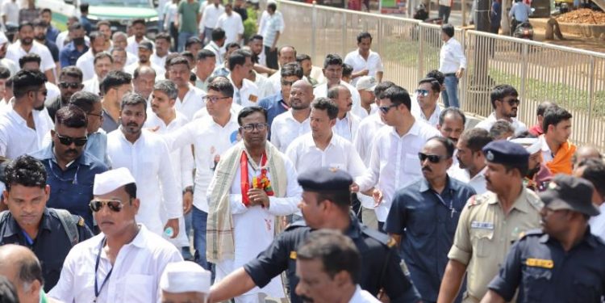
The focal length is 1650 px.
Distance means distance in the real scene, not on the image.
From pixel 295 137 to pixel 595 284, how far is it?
826 cm

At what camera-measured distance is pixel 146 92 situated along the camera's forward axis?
19453mm

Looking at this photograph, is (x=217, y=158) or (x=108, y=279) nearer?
(x=108, y=279)

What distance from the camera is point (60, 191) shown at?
11576 millimetres

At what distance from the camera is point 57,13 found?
150 ft

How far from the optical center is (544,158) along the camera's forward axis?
14250 millimetres

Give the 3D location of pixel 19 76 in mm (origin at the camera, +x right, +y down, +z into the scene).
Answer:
(-2508, -665, 14669)

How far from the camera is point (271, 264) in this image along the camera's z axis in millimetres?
8669

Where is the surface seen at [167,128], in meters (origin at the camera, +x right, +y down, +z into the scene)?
(-1.38, -0.24, 16.86)

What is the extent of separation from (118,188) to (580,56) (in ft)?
39.9

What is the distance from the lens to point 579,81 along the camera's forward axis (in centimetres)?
2041

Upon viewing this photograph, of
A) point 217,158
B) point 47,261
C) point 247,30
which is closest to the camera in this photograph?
point 47,261

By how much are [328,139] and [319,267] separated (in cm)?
778

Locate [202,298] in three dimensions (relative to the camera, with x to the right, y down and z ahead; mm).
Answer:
(-438, 640, 7210)

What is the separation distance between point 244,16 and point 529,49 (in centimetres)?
2201

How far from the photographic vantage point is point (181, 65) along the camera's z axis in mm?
19815

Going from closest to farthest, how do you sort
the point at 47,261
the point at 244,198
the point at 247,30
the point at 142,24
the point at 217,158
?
the point at 47,261 → the point at 244,198 → the point at 217,158 → the point at 142,24 → the point at 247,30

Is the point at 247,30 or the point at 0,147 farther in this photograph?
the point at 247,30

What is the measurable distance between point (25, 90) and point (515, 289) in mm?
7218

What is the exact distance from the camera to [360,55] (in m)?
28.4

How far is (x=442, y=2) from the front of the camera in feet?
156

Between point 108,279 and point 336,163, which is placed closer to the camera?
point 108,279

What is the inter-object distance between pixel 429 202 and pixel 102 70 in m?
12.3
